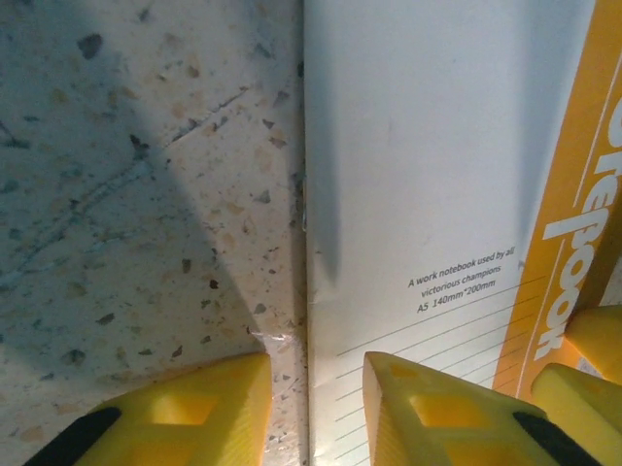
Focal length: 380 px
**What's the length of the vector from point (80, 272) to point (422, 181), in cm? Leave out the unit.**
7.3

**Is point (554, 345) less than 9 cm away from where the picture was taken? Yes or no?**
no

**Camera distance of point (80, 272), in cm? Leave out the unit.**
6.4

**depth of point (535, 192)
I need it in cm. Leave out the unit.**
11.0

